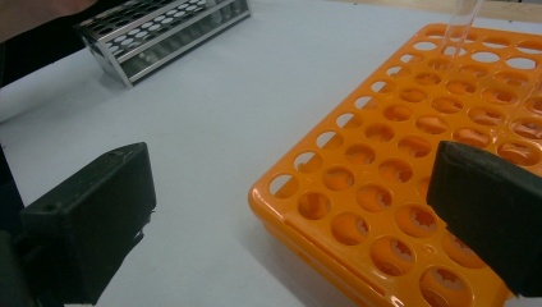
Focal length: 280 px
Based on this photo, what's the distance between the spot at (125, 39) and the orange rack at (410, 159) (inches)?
15 in.

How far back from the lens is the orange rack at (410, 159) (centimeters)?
16 cm.

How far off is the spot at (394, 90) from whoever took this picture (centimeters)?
20 cm.

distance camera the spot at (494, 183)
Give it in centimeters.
6 cm.

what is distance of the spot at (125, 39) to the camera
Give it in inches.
15 in.

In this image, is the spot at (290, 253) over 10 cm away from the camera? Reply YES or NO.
YES.

